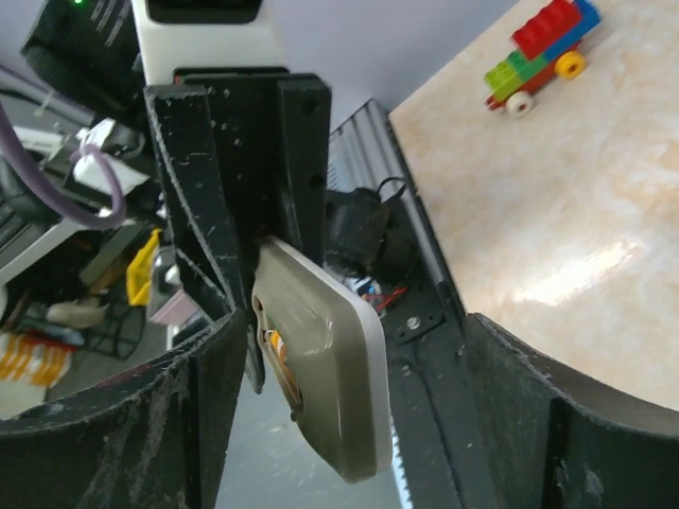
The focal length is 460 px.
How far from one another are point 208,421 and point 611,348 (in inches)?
14.91

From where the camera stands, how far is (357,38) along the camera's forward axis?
0.658 m

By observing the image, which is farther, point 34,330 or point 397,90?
point 34,330

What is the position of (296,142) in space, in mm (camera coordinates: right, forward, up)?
(-18, 194, 47)

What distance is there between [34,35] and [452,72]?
20.91 inches

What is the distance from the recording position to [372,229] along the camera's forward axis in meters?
0.474

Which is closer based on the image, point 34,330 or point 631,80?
point 631,80

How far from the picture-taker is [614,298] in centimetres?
39.0

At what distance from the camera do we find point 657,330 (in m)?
0.359

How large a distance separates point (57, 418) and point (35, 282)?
119.39 inches

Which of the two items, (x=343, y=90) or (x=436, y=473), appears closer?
(x=436, y=473)

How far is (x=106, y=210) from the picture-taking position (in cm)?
51.6

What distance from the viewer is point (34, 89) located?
62.7 cm

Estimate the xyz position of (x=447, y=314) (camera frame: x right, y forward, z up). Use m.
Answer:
(0.120, 0.504, -0.067)

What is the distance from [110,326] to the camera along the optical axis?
10.165 ft

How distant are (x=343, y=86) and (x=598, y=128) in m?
0.394

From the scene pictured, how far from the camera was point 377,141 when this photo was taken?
0.693 meters
